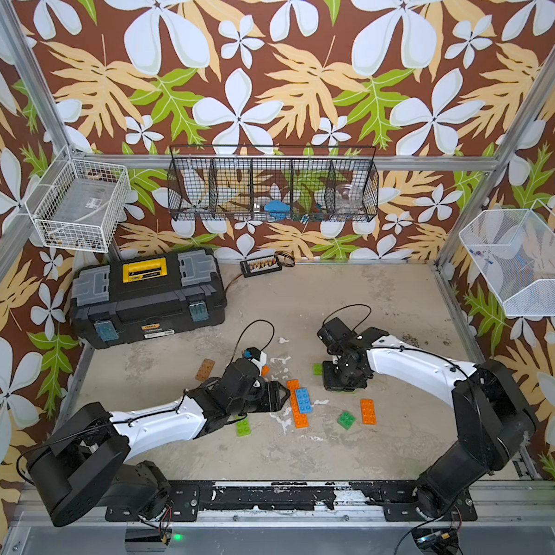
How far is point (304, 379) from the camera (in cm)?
94.9
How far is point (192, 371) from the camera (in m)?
0.956
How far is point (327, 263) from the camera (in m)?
1.260
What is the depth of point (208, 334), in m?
1.046
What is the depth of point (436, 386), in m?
0.520
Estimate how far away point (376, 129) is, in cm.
89.9
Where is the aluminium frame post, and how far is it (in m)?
(496, 172), 0.959 m
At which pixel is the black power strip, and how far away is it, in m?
(250, 268), 1.201 m
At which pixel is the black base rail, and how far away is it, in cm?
(398, 501), 75.7 cm
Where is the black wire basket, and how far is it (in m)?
(269, 182), 0.985 m
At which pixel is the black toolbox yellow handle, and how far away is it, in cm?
(132, 297), 90.9 cm
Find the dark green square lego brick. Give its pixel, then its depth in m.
(345, 419), 0.864 m
